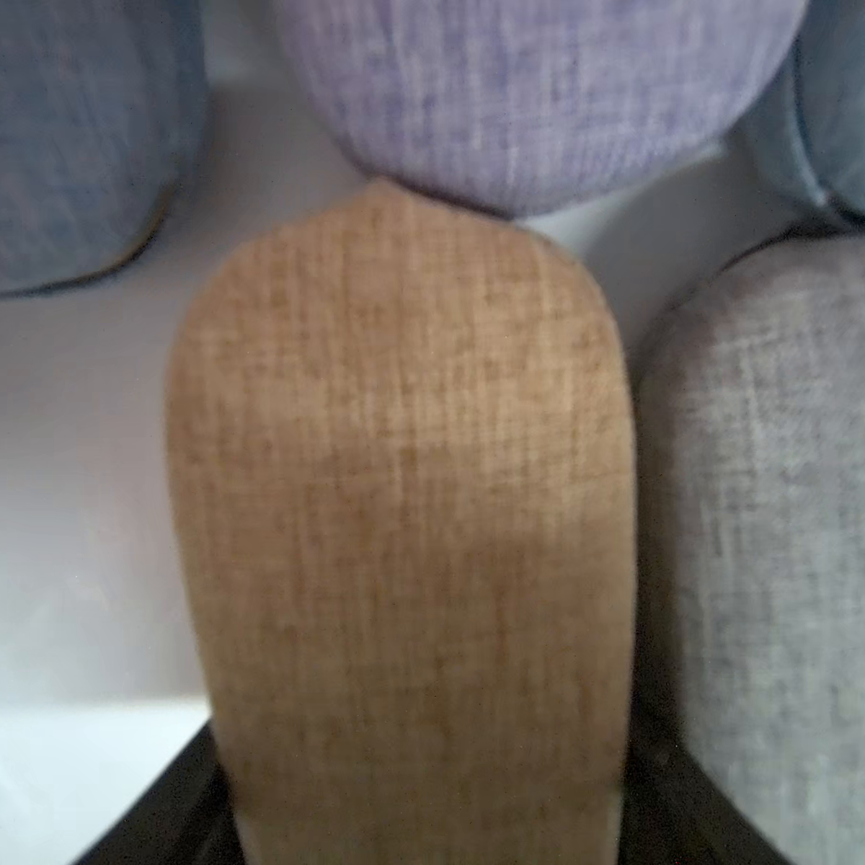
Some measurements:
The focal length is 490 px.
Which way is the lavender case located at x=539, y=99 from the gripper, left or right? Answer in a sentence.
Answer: In the photo, the lavender case located at x=539, y=99 is found to the right of the gripper.
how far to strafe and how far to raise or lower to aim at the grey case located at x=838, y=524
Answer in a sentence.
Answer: The alignment correction needed for the grey case located at x=838, y=524 in the end effector's frame is 5.6 cm right and 4.7 cm up.
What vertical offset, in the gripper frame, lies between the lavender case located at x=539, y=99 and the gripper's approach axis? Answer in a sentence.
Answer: For the arm to point straight at the lavender case located at x=539, y=99, its up/down shift in the gripper's own frame is 9.4 cm up.
